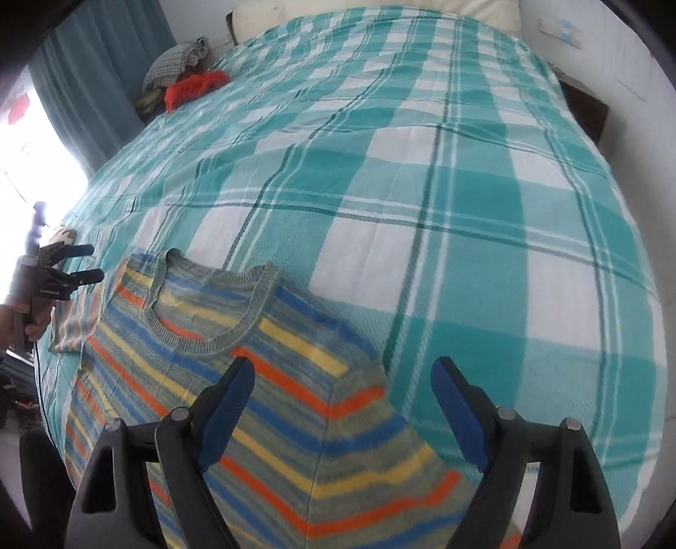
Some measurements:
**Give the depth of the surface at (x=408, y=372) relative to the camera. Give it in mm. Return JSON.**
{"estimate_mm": 162}

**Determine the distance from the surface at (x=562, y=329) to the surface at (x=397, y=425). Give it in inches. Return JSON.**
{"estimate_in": 5.6}

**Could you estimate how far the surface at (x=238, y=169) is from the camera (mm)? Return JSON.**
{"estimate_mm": 305}

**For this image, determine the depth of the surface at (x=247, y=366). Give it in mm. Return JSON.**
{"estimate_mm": 102}

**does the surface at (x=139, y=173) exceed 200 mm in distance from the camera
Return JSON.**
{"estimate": true}

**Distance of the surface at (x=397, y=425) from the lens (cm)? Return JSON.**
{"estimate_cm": 14.3}

